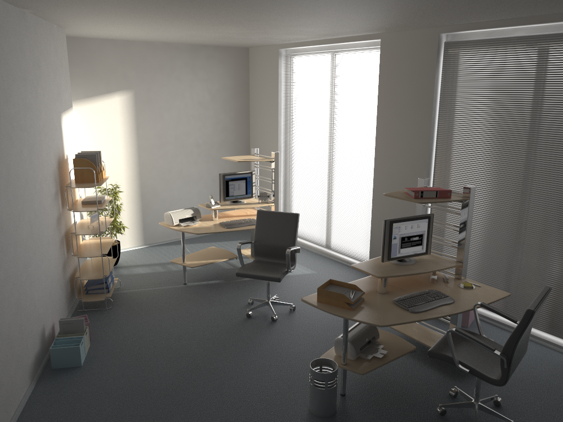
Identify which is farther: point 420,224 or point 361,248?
point 361,248

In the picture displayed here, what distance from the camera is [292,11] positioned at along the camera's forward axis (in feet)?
13.4

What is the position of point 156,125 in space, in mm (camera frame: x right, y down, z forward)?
(-1844, -1260, 7188)

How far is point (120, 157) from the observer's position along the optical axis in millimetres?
6960

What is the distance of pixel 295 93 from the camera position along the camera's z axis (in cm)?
739

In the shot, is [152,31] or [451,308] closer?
[451,308]

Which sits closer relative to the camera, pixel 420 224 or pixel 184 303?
pixel 420 224

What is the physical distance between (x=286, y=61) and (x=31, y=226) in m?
4.60

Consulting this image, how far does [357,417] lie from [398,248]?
140 cm

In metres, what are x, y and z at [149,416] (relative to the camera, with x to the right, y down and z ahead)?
(-0.98, 1.52, 3.62)

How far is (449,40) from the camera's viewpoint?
201 inches

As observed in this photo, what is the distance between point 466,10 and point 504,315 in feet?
8.00

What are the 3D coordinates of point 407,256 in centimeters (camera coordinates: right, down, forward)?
(109, 40, 422)

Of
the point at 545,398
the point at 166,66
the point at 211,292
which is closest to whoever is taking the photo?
the point at 545,398

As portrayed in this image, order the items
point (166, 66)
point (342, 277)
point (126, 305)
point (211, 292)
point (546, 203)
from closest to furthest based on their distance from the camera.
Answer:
point (546, 203) → point (126, 305) → point (211, 292) → point (342, 277) → point (166, 66)

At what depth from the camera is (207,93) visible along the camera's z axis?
7.58 metres

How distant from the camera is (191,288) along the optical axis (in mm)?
5925

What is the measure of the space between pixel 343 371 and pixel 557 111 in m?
2.96

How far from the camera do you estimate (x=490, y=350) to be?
317 cm

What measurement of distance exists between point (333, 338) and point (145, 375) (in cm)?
178

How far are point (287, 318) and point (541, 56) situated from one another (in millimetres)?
3487

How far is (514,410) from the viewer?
3.70 metres

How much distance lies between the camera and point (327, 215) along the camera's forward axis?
7.02 m
